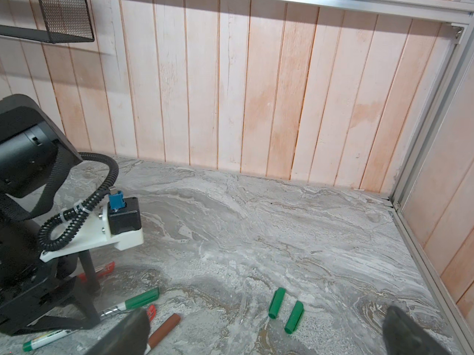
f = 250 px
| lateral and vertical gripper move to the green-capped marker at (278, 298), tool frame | right by 1.3 centimeters, down by 20.9 centimeters |
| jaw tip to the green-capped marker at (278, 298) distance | 27.8 centimeters |
